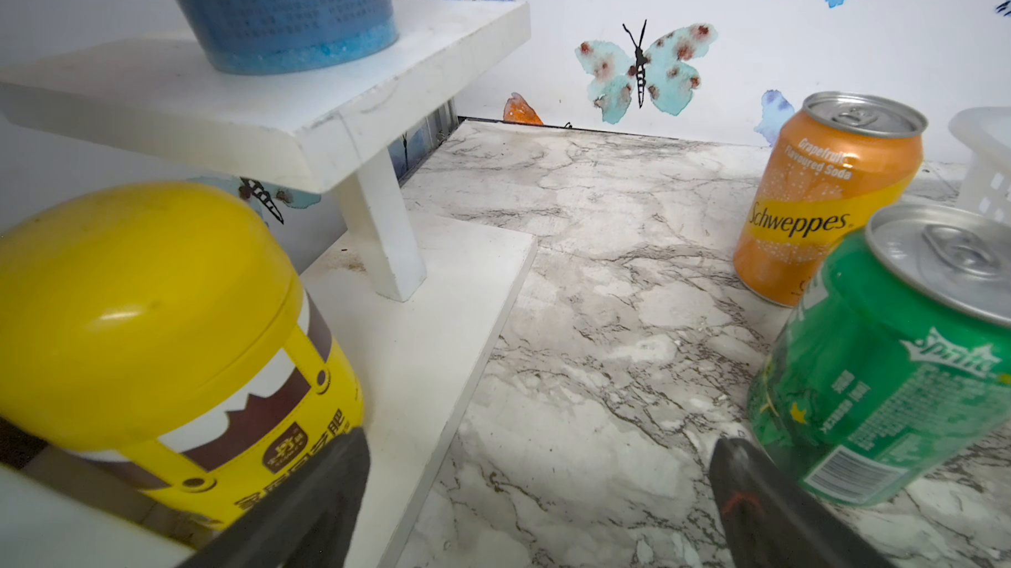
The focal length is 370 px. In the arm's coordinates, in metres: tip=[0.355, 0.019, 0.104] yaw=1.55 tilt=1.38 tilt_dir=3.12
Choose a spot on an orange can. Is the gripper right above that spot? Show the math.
Orange can: at (847, 156)
Spot straight below the gripper: (540, 567)
Error right in the image ≈ 0.153 m
Error up in the image ≈ 0.123 m
Image right, in the arm's axes = (cos(yaw), sin(yaw)) = (cos(1.55), sin(1.55)) = (0.021, 1.000)
Image up, in the arm's axes = (-sin(yaw), cos(yaw)) = (-1.000, 0.021)
Move = error right × image right + error up × image up = 0.153 × (0.021, 1.000) + 0.123 × (-1.000, 0.021) = (-0.120, 0.156) m
Goal = tip + move = (0.355, 0.019) + (-0.120, 0.156) = (0.235, 0.175) m
Length of the move = √((-0.120)² + 0.156²) = 0.197 m
Lined up (within 0.02 m)? 0.197 ≥ 0.02, so no
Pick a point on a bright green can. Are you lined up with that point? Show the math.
Bright green can: at (917, 350)
Spot straight below the gripper: (540, 567)
Error right in the image ≈ 0.113 m
Error up in the image ≈ 0.023 m
Image right, in the arm's axes = (cos(yaw), sin(yaw)) = (cos(1.55), sin(1.55)) = (0.021, 1.000)
Image up, in the arm's axes = (-sin(yaw), cos(yaw)) = (-1.000, 0.021)
Move = error right × image right + error up × image up = 0.113 × (0.021, 1.000) + 0.023 × (-1.000, 0.021) = (-0.021, 0.113) m
Goal = tip + move = (0.355, 0.019) + (-0.021, 0.113) = (0.334, 0.132) m
Length of the move = √((-0.021)² + 0.113²) = 0.115 m
Lined up (within 0.02 m)? 0.115 ≥ 0.02, so no
